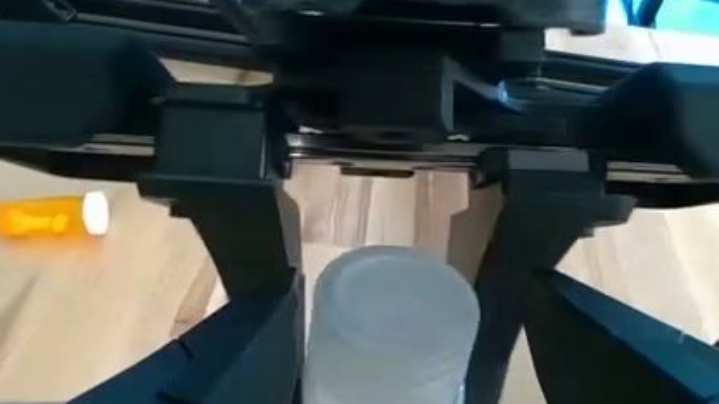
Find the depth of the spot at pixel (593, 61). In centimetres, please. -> Its depth is about 51.4 cm.
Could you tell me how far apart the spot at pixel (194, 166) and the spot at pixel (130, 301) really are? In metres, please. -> The distance is about 0.256 m.
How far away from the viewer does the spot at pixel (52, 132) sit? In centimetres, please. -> Estimated at 10.1 cm.
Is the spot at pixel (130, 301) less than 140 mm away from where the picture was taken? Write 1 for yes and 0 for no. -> 0
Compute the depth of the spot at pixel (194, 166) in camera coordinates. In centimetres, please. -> It's roughly 10.2 cm from the lens.
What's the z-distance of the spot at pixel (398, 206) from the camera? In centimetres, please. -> I'd estimate 39.8 cm.
